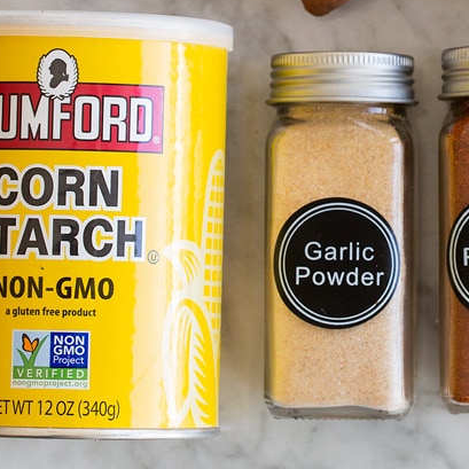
Say the depth of the white plastic lid at pixel column 80, row 25. Report lengths in inches. Measured from the camera, the white plastic lid at pixel column 80, row 25 is 19.7 inches away.
What distance is the spot at column 177, row 197 from the camera at in inches? The range from the camera to the spot at column 177, row 197 is 20.0 inches.
How far is the spot at column 1, row 317 from the white plastic lid at pixel column 80, row 25 in inches? The direct distance between the spot at column 1, row 317 and the white plastic lid at pixel column 80, row 25 works out to 3.3 inches.
distance from the yellow cornstarch canister at pixel column 75, row 226 to the spot at column 177, row 197 in inches? The yellow cornstarch canister at pixel column 75, row 226 and the spot at column 177, row 197 are 1.2 inches apart.
does the camera sit more than 32 inches from the yellow cornstarch canister at pixel column 75, row 226
Return a boolean. False
